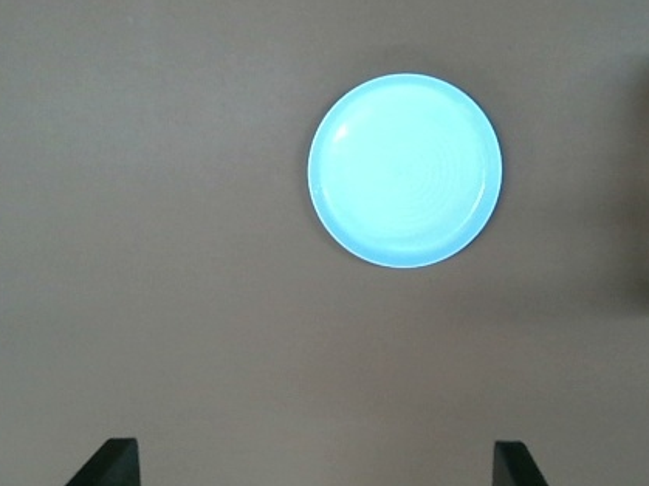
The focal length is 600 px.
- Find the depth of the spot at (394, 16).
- Its depth is about 57.0cm.
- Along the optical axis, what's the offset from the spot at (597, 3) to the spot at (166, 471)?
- It's 12.0cm farther away.
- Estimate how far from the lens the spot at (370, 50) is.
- Approximately 57.7cm.
